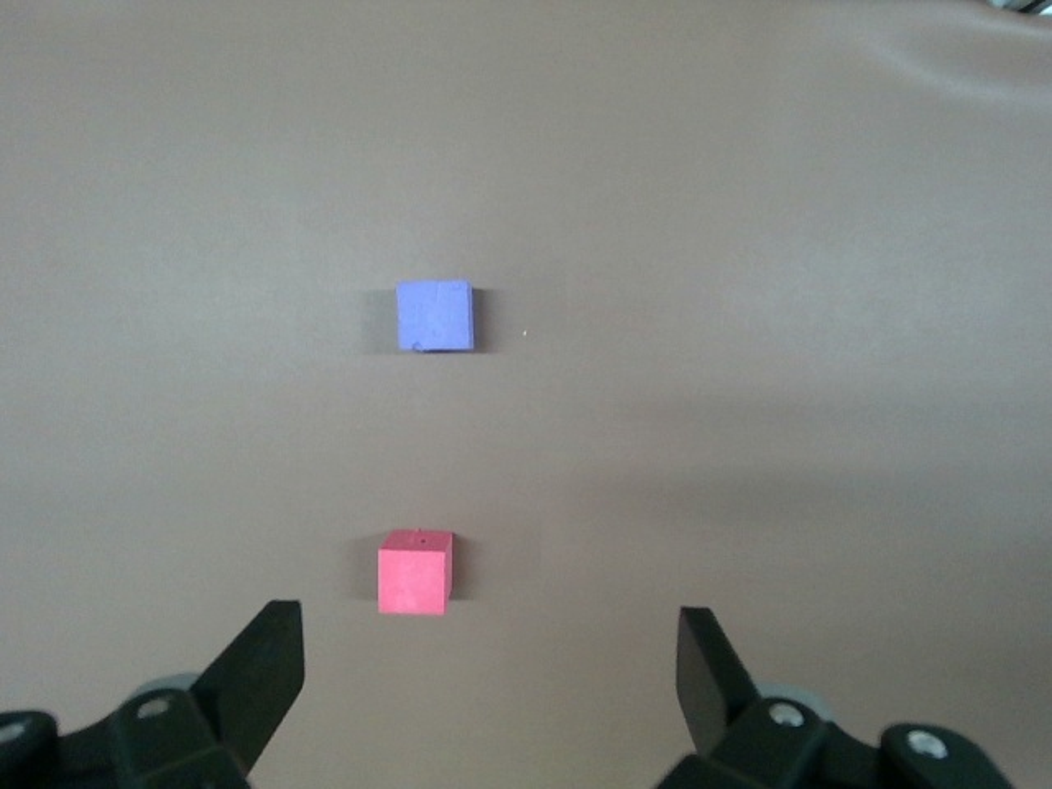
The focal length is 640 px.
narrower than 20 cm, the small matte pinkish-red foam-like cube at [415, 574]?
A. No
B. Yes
B
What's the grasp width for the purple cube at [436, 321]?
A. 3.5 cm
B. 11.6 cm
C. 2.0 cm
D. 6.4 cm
D
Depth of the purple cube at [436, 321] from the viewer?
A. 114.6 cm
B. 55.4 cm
B
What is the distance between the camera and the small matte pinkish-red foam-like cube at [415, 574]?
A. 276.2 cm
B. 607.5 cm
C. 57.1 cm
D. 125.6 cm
C
